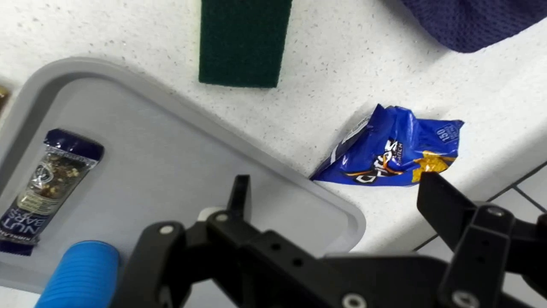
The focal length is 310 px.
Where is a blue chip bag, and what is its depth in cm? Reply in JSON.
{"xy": [385, 149], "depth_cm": 31.9}
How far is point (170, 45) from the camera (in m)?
0.263
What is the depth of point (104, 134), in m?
0.293
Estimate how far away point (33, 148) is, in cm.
28.6
